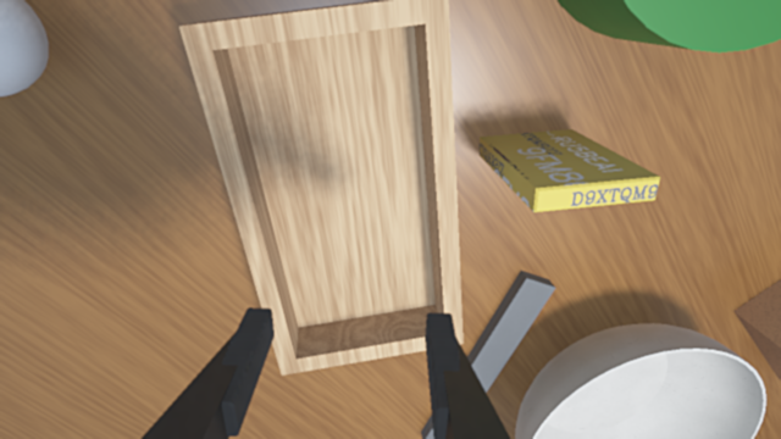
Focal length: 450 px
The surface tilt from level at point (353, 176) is 0°.
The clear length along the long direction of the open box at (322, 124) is 0.138 meters.
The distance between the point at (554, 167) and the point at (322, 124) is 0.094 meters.
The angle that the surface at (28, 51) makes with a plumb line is 16°.
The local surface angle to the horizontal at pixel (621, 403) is 0°.
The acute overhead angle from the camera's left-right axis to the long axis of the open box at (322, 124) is 84°.
